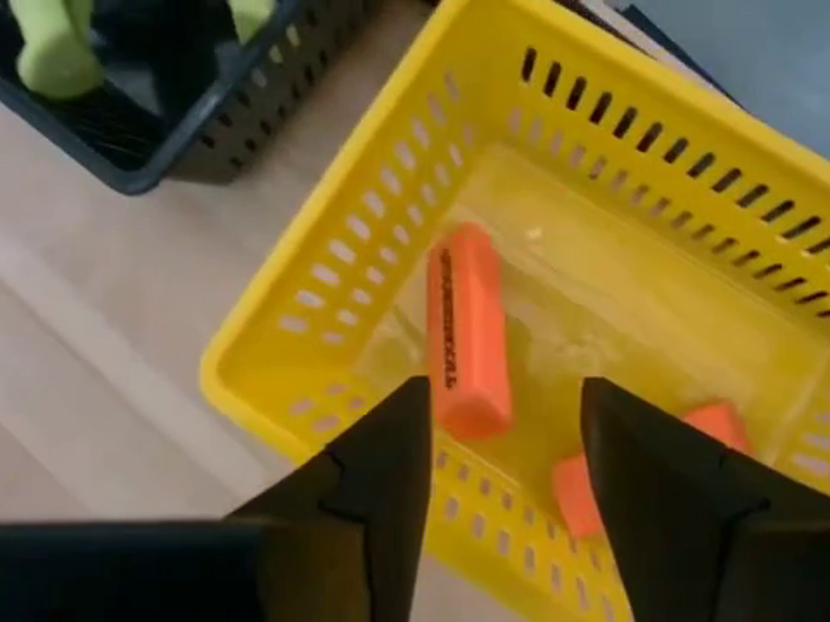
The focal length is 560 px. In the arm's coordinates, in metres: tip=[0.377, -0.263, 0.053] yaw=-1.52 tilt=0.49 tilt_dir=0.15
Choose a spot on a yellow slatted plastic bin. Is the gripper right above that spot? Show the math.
Yellow slatted plastic bin: pixel (723, 275)
Where the gripper would land: (510, 398)
Error right in the image ≈ 0.066 m
Error up in the image ≈ 0.037 m
Image right, in the arm's axes = (cos(yaw), sin(yaw)) = (cos(-1.52), sin(-1.52)) = (0.051, -0.999)
Image up, in the arm's axes = (-sin(yaw), cos(yaw)) = (0.999, 0.051)
Move = error right × image right + error up × image up = 0.066 × (0.051, -0.999) + 0.037 × (0.999, 0.051) = (0.040, -0.064) m
Goal = tip + move = (0.377, -0.263) + (0.040, -0.064) = (0.417, -0.327) m
Distance to move = √(0.040² + (-0.064)²) = 0.075 m
Lined up (within 0.02 m)? 0.075 ≥ 0.02, so no
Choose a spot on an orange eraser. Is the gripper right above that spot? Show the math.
Orange eraser: pixel (466, 317)
Where the gripper would land: (510, 398)
Error right in the image ≈ -0.011 m
Error up in the image ≈ 0.022 m
Image right, in the arm's axes = (cos(yaw), sin(yaw)) = (cos(-1.52), sin(-1.52)) = (0.051, -0.999)
Image up, in the arm's axes = (-sin(yaw), cos(yaw)) = (0.999, 0.051)
Move = error right × image right + error up × image up = -0.011 × (0.051, -0.999) + 0.022 × (0.999, 0.051) = (0.021, 0.012) m
Goal = tip + move = (0.377, -0.263) + (0.021, 0.012) = (0.398, -0.251) m
Distance to move = √(0.021² + 0.012²) = 0.024 m
Lined up (within 0.02 m)? 0.024 ≥ 0.02, so no
